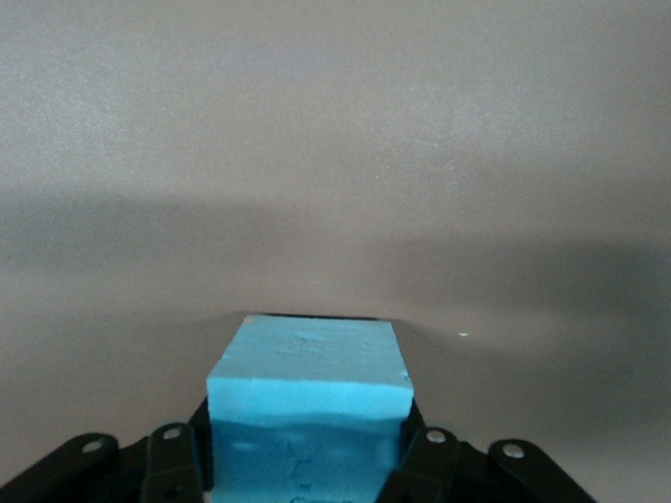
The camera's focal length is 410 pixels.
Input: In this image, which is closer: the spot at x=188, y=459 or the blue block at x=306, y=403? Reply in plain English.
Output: The spot at x=188, y=459 is closer.
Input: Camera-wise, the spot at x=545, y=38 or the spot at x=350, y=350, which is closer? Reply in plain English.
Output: The spot at x=350, y=350 is nearer.
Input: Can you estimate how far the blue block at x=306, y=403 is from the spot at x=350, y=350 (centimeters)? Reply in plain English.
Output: I get 2.9 cm.
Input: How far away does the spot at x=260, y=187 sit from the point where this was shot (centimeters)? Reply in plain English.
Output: Maybe 17.2 cm.
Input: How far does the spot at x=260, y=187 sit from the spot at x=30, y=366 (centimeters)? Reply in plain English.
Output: Roughly 13.0 cm.
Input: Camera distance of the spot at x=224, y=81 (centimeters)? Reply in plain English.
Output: Close to 16.5 cm.
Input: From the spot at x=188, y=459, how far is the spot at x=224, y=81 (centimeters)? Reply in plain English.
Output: Approximately 13.8 cm.
